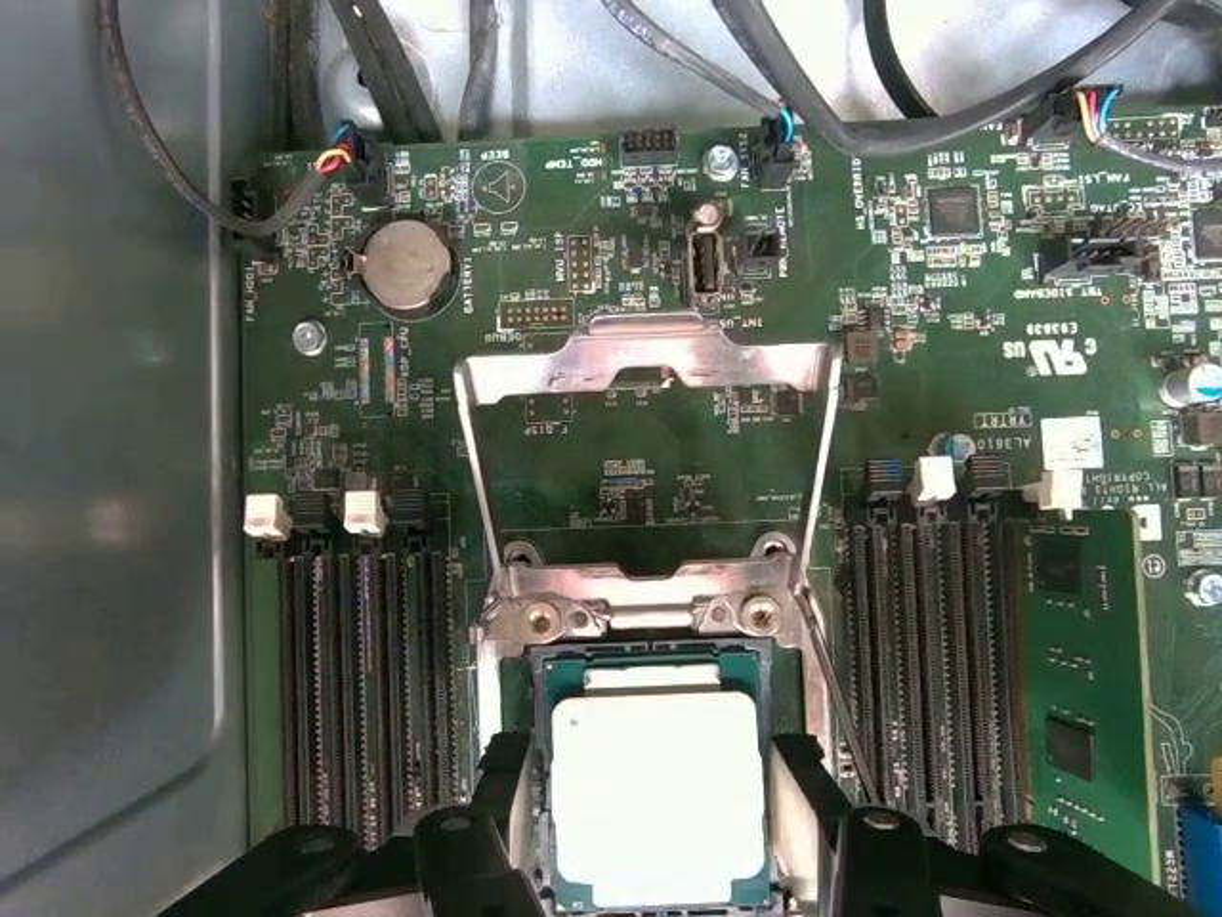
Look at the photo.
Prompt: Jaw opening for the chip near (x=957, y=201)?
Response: Approximately 1.1cm

